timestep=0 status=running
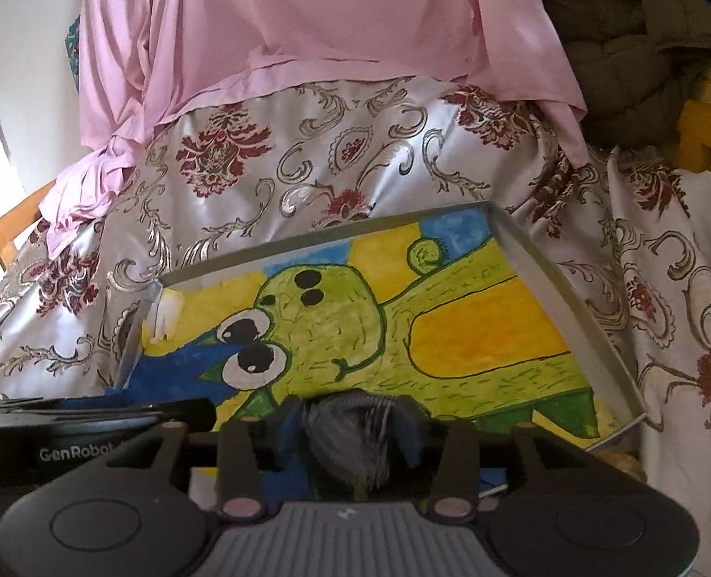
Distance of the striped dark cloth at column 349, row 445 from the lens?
About 12.4 cm.
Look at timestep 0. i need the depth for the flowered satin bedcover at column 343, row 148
About 39.8 cm.
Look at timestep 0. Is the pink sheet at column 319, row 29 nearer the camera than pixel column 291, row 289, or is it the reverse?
Pixel column 291, row 289.
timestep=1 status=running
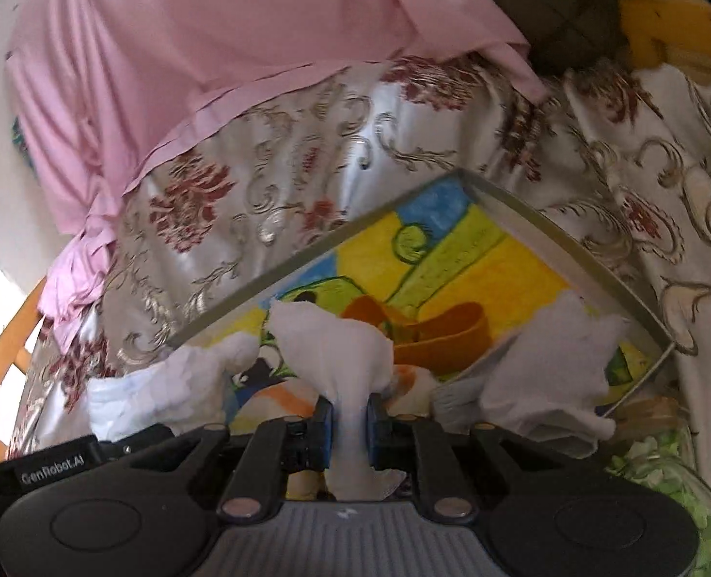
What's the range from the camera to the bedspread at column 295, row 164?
About 39.3 cm.
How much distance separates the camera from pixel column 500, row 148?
About 34.6 cm.
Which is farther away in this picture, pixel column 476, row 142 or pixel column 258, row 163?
Pixel column 258, row 163.
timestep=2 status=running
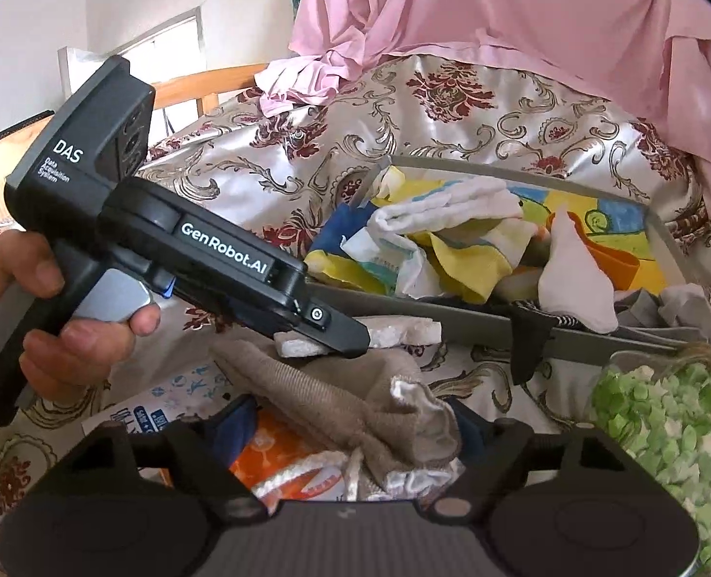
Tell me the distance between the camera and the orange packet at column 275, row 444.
About 14.4 cm.
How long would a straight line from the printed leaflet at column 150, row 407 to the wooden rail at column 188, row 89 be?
About 63.4 cm.
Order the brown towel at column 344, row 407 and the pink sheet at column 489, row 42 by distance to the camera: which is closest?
The brown towel.
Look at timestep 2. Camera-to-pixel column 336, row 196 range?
About 41.9 cm.
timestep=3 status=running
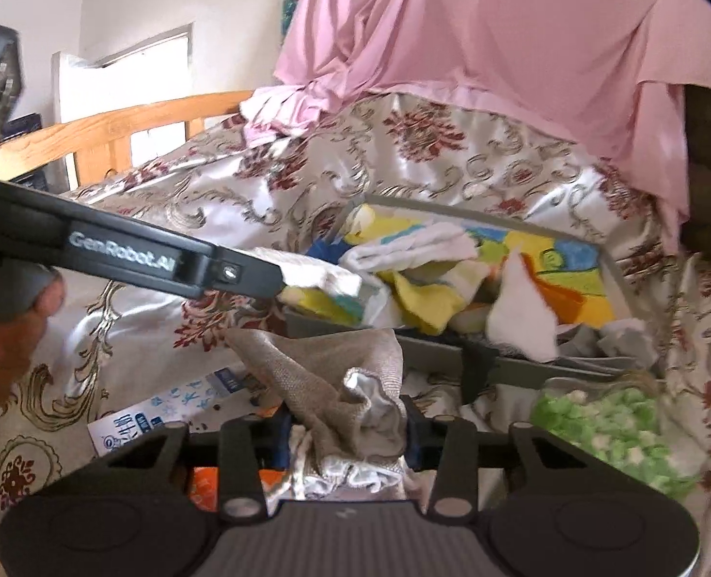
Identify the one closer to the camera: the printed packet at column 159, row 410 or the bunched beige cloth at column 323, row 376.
The bunched beige cloth.
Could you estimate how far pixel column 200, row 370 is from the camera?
About 25.8 cm.
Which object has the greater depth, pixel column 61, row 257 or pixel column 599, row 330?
Pixel column 599, row 330.
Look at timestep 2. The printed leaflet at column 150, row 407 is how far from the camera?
About 16.4 cm.
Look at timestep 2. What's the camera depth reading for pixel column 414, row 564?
About 4.0 cm.
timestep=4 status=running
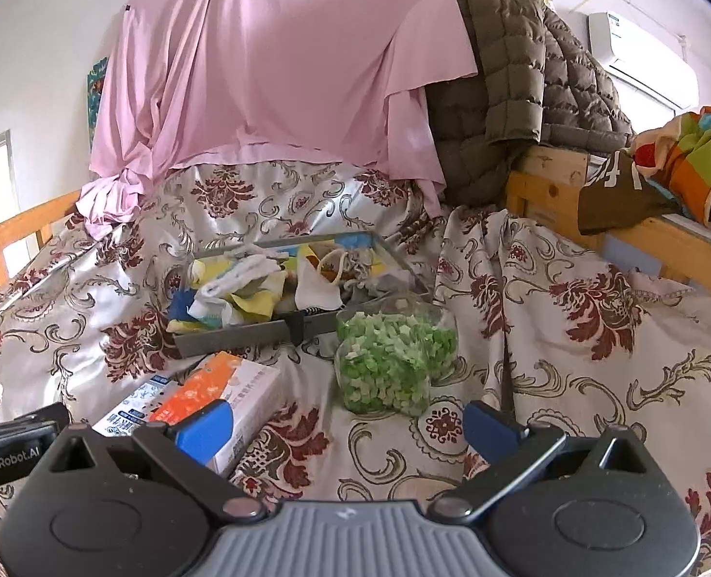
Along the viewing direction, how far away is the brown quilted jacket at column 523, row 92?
About 61.6 cm.
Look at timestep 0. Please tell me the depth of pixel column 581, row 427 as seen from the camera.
About 18.1 cm.
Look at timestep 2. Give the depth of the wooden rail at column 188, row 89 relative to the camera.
About 56.0 cm.
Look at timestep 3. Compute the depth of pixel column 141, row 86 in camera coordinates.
About 138.9 cm.
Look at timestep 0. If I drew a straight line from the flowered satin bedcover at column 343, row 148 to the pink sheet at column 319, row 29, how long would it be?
About 44.8 cm.
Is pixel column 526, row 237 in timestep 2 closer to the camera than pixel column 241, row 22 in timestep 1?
Yes.
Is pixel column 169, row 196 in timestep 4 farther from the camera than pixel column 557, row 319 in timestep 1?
Yes.
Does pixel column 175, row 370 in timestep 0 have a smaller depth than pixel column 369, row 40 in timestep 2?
Yes.
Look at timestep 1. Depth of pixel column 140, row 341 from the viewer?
About 35.9 cm.
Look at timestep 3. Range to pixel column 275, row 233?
About 43.9 cm.
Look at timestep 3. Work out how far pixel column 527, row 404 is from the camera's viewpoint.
About 24.7 cm.
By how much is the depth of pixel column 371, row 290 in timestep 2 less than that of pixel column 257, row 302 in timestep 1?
9.2 cm.
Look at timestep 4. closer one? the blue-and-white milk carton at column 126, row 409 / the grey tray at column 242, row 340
The blue-and-white milk carton.
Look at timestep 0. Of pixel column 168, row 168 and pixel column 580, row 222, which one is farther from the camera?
Pixel column 168, row 168.
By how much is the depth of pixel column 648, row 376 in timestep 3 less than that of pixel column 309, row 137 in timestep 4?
83.9 cm.
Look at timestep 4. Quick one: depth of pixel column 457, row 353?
About 38.7 cm.
